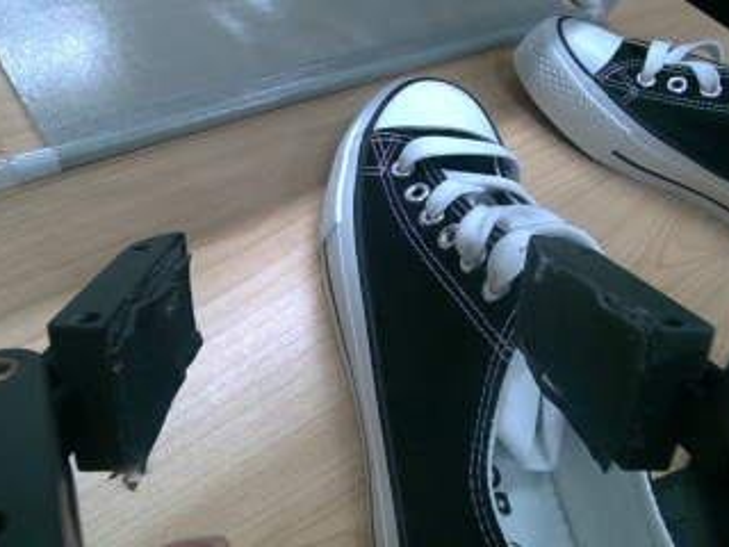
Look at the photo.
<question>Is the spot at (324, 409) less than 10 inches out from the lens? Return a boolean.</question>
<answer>True</answer>
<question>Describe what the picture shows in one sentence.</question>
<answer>A robot gripper with two black fingers is positioned over a black and white lace-up sneaker on a light wooden surface, with a second matching shoe nearby and a grey sheet-like item behind.</answer>
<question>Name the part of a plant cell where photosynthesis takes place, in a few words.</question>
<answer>The chloroplast</answer>
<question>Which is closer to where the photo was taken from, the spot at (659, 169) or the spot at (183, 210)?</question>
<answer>spot at (183, 210)</answer>
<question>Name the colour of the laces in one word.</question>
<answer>White</answer>
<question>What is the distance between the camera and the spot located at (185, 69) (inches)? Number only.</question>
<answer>10.1</answer>
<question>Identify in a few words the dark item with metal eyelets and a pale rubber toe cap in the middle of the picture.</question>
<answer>A canvas sneaker</answer>
